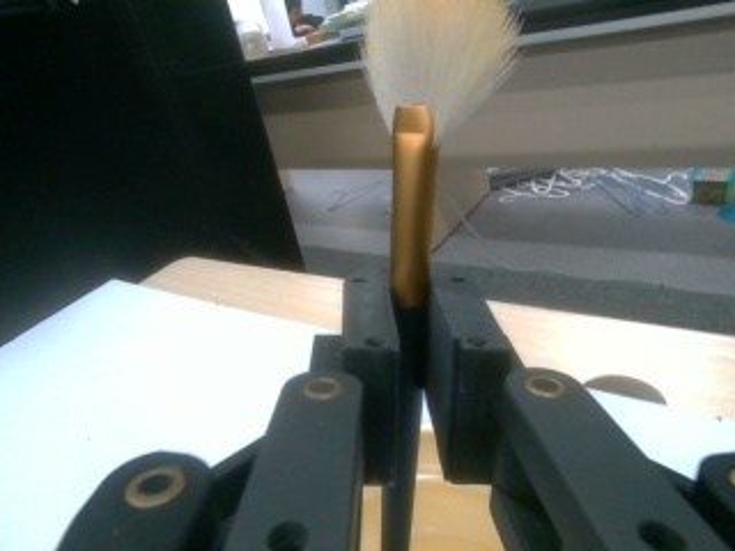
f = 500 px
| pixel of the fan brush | (x=414, y=207) |
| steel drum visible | No. |
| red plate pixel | Not in this picture. |
